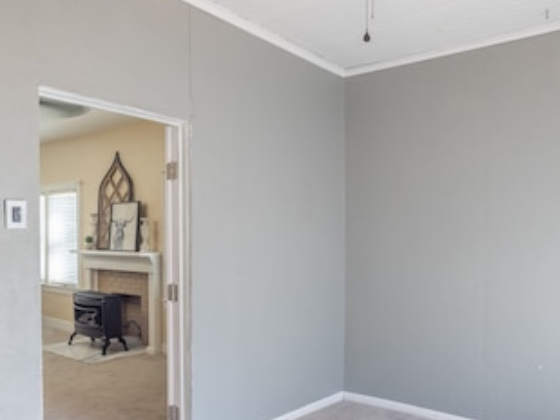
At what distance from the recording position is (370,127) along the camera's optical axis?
13.5 ft

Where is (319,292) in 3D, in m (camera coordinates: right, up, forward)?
(0.33, -0.66, 4.01)

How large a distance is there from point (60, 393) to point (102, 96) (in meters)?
2.97

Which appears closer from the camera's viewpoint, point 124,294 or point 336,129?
point 336,129

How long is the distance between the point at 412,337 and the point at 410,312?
19cm

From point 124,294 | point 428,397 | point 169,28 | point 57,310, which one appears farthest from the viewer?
point 57,310

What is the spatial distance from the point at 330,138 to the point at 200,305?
178 centimetres

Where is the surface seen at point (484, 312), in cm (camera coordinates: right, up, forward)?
(143, -71, 341)

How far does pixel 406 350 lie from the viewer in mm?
3797

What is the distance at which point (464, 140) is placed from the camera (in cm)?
357

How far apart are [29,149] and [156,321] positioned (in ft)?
12.8

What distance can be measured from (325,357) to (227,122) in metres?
1.97

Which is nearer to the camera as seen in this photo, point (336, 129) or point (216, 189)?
point (216, 189)

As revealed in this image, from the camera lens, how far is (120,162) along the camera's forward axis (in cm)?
664

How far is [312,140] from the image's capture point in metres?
4.00

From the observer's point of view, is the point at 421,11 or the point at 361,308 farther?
the point at 361,308

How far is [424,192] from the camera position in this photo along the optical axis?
376 centimetres

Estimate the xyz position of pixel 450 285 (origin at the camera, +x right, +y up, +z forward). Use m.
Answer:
(1.24, -0.55, 3.59)

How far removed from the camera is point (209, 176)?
323 centimetres

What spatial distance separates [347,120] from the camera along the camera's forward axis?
169 inches

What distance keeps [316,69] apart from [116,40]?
5.56 ft

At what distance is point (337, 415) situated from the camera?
12.4 ft

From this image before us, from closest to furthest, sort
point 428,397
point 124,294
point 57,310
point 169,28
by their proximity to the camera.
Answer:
1. point 169,28
2. point 428,397
3. point 124,294
4. point 57,310
